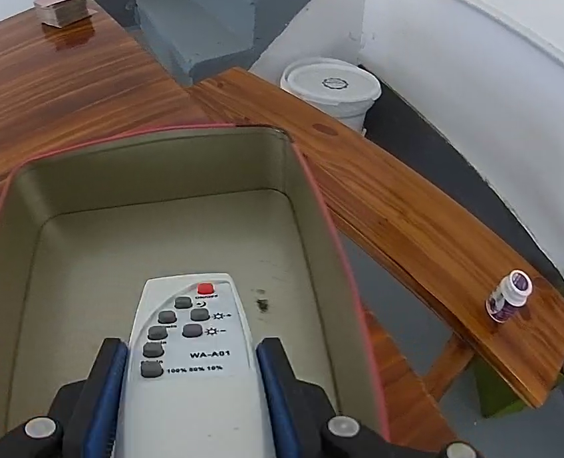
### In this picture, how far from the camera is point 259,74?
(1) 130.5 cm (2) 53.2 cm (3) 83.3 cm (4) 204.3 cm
1

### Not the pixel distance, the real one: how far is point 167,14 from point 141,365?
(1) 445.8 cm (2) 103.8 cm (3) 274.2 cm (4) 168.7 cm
4

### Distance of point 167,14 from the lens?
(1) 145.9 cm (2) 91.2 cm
1

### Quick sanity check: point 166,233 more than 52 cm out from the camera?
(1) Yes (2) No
2

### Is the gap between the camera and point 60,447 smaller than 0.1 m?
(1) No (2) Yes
2

